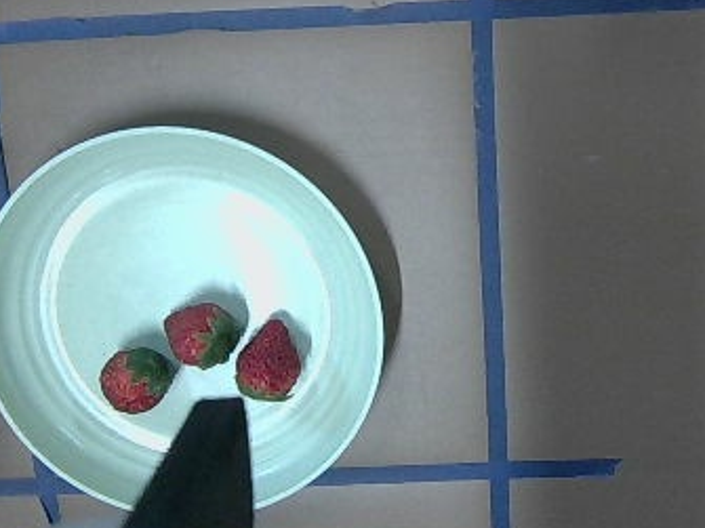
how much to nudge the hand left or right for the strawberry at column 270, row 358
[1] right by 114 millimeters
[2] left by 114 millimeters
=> 2
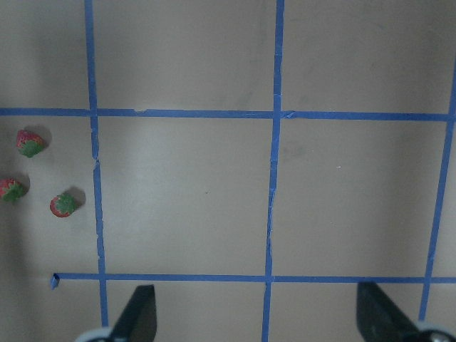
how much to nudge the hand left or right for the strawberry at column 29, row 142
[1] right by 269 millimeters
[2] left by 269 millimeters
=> 2
